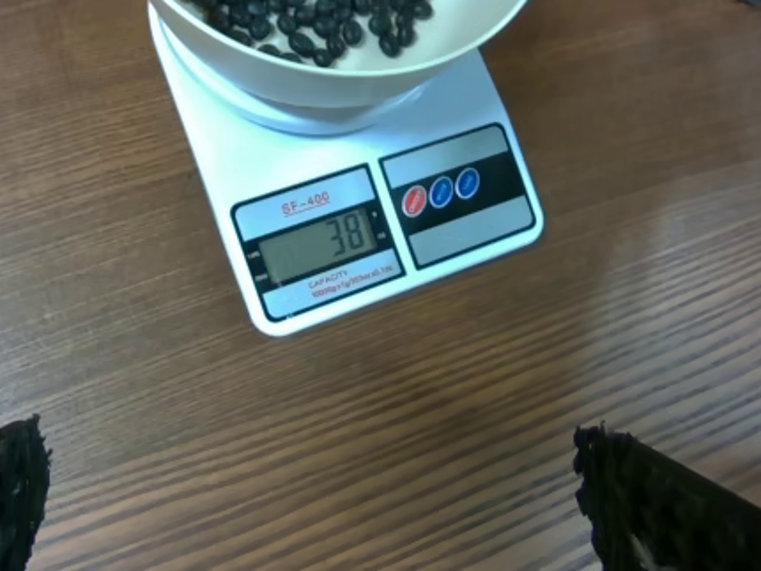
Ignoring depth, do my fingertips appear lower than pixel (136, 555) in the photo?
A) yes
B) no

B) no

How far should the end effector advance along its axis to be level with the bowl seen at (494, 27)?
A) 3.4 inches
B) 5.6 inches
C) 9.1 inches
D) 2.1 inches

B) 5.6 inches

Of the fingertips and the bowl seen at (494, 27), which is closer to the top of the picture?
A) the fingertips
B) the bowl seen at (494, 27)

B) the bowl seen at (494, 27)

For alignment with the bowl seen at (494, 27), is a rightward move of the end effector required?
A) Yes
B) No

A) Yes

